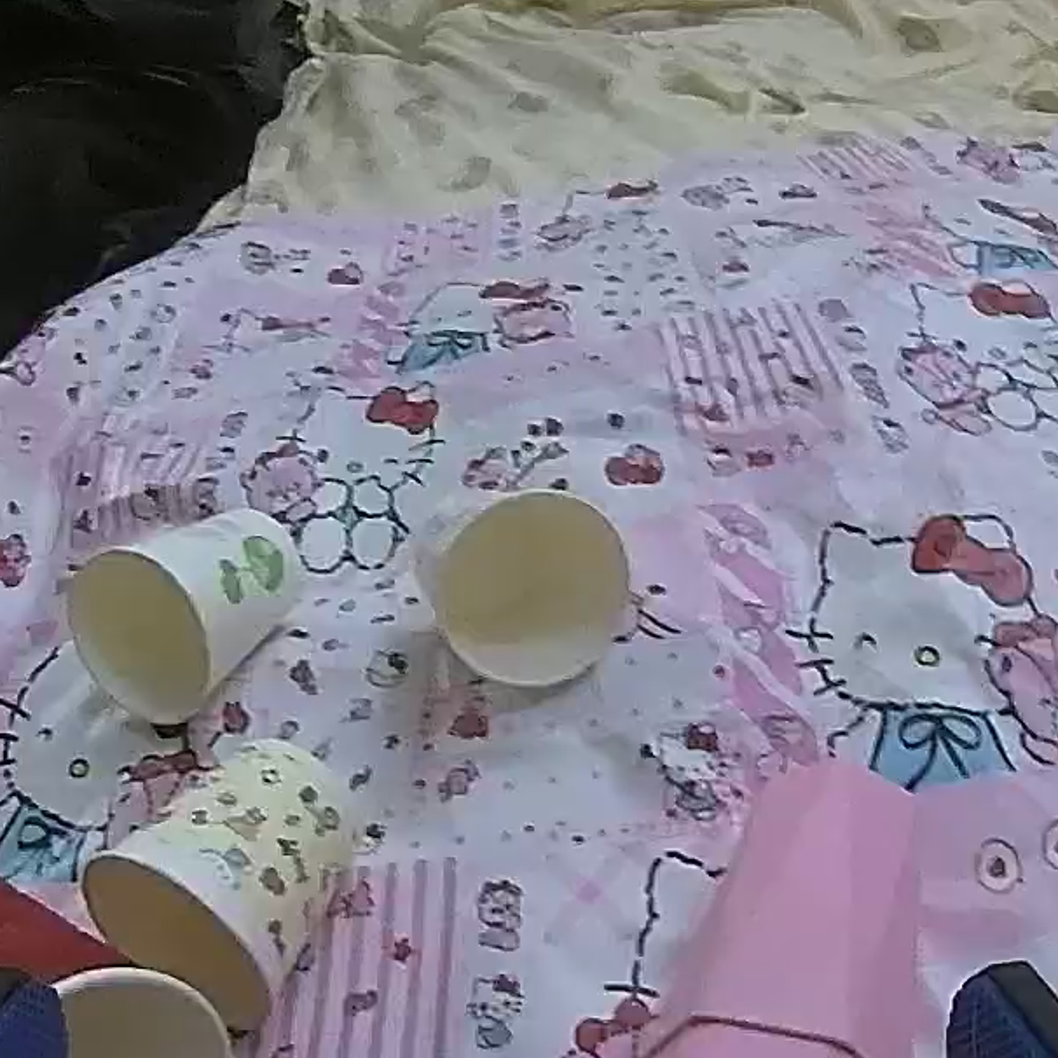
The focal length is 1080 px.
Does the white paper cup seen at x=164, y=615 come before or after the image centre in a left-to-right scan? Format: JSON Answer: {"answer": "before"}
For someone facing the lens head-on, which arm, right or left, would have to reach across their body to touch the white paper cup? Format: JSON Answer: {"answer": "left"}
